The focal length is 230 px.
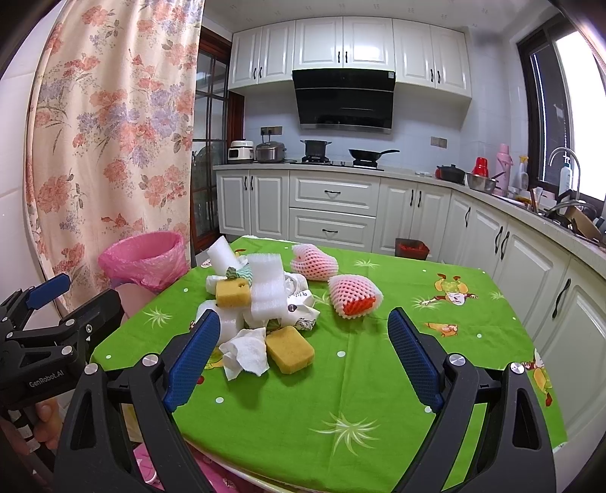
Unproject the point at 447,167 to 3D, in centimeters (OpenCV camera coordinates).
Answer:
(118.2, -69.2, 158.6)

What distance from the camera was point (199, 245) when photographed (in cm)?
216.3

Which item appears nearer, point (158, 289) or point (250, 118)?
point (158, 289)

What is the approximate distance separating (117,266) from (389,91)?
215.8 centimetres

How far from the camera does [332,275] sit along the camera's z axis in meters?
0.498

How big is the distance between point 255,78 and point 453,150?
2057 mm

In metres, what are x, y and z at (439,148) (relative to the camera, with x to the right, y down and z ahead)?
(1.327, -1.002, 1.858)

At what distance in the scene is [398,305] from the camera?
43.2cm

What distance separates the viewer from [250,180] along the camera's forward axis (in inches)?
78.04

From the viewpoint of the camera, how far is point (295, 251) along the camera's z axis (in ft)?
1.716

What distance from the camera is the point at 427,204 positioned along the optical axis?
161.4cm

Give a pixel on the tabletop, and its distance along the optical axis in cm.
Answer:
[379,398], 24.6 cm

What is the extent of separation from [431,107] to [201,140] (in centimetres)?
231.3

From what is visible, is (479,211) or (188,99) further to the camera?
(479,211)

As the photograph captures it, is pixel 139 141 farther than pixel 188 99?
No

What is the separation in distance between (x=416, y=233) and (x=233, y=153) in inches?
71.77

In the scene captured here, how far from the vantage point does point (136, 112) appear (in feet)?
1.677

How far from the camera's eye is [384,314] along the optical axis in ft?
1.334
